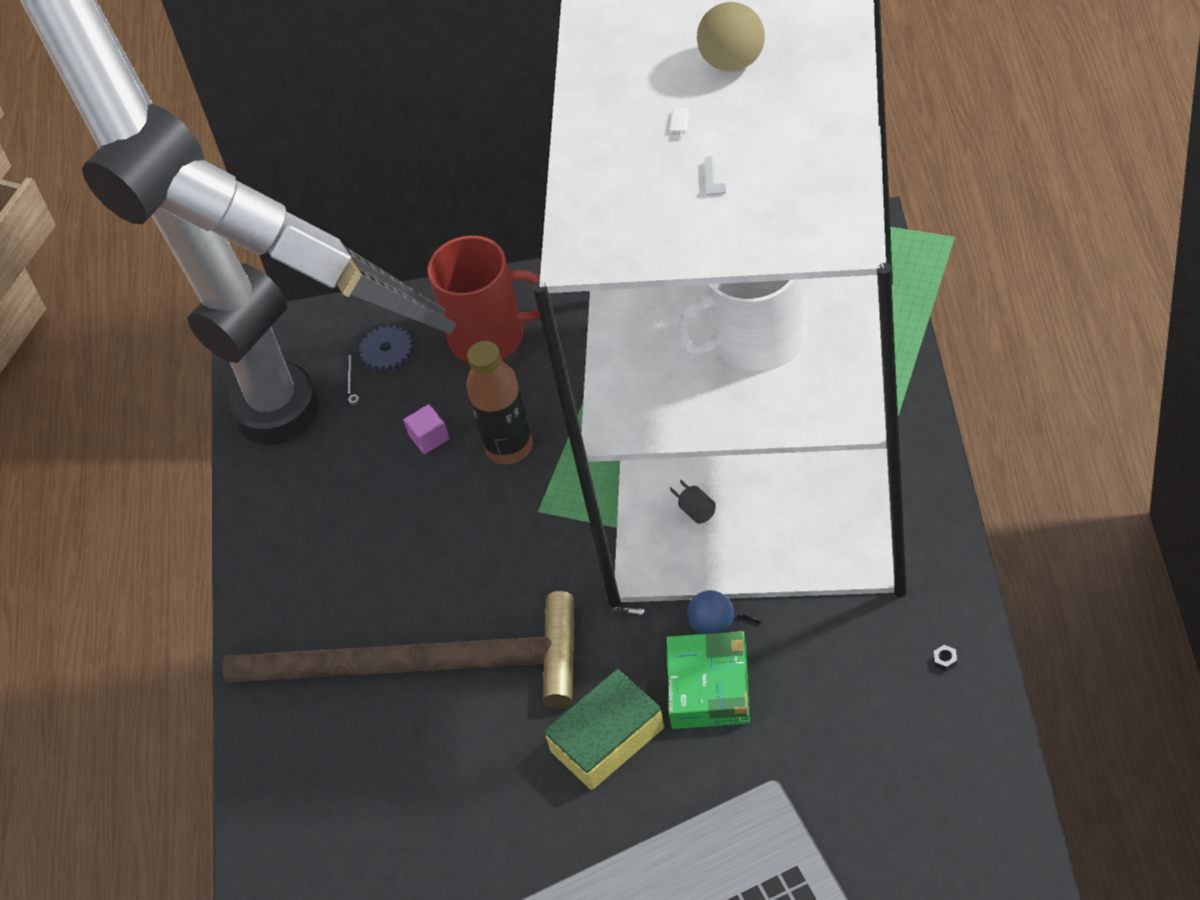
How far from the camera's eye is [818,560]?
2116 millimetres

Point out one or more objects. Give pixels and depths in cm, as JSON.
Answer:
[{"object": "box", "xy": [707, 680], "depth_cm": 203.1}, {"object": "hex key", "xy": [711, 178], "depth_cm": 179.7}]

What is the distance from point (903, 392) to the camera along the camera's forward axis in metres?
2.228

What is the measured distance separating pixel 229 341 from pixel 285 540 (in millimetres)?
207

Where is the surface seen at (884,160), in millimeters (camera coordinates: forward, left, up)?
(2163, -271, 276)

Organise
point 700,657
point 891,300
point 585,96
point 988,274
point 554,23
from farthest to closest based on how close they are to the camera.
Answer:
point 988,274 → point 554,23 → point 700,657 → point 585,96 → point 891,300

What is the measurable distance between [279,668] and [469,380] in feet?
1.067

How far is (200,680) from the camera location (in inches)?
116.99

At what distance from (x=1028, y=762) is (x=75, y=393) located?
177.8cm

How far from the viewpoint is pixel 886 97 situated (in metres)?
3.430

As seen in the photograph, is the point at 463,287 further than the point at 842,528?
Yes

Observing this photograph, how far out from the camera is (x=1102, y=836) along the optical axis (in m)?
2.672

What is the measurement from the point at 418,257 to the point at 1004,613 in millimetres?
1061

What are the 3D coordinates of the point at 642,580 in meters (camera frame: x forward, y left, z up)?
(2.129, -0.040, -0.122)

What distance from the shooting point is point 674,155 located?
5.995ft

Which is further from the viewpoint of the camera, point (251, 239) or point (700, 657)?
point (700, 657)

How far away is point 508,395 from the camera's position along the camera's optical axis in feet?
7.101

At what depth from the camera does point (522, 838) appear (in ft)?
6.546
